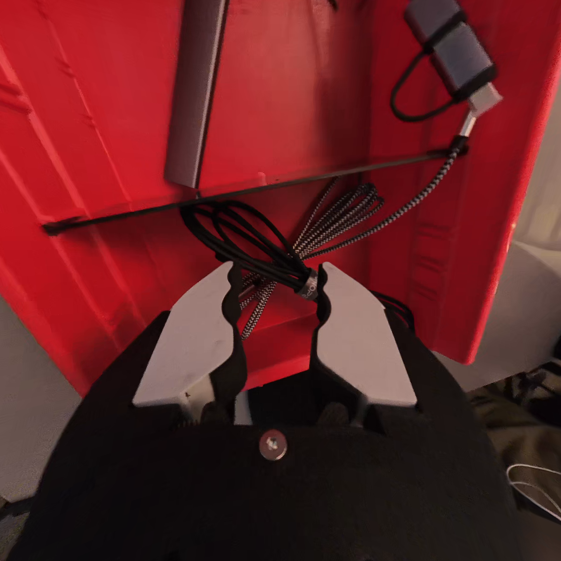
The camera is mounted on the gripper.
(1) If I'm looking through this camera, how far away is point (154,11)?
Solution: 5.0 inches
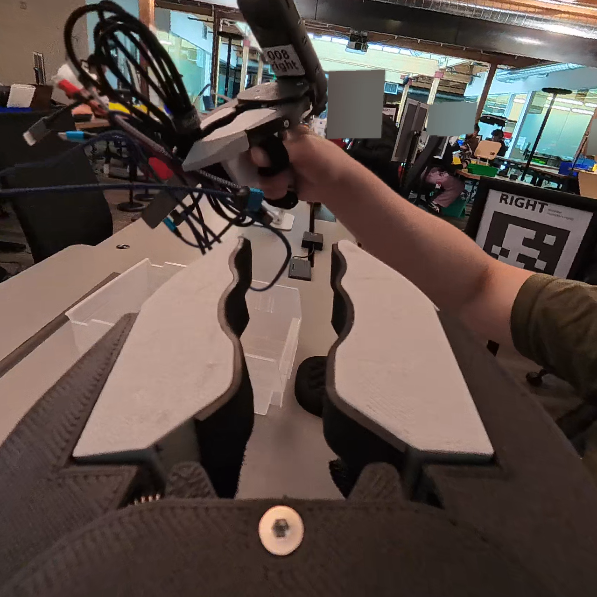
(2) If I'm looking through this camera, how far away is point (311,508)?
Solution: 2.2 inches
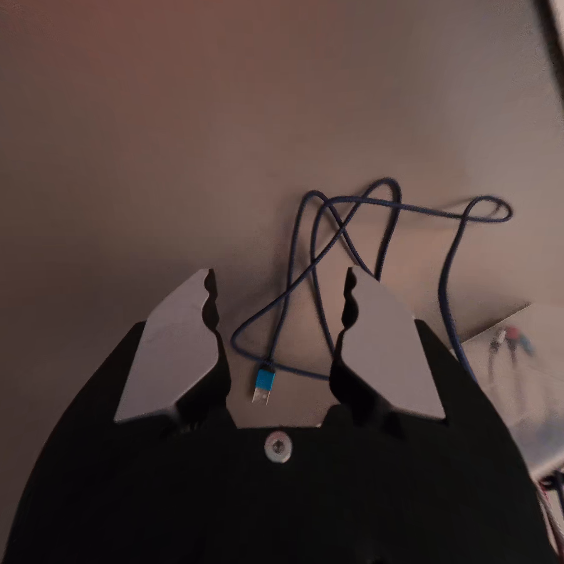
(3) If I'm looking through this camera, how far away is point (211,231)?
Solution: 6.7 inches
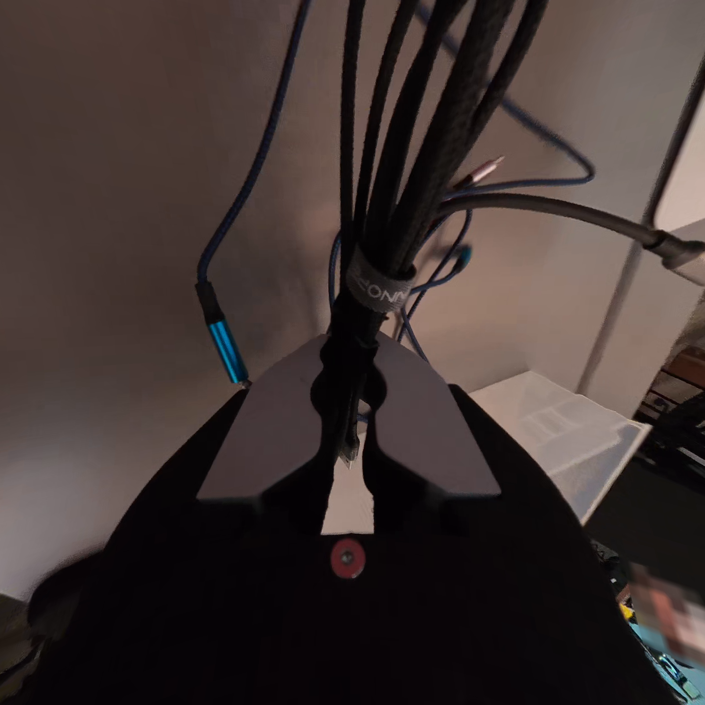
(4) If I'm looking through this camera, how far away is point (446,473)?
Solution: 2.7 inches
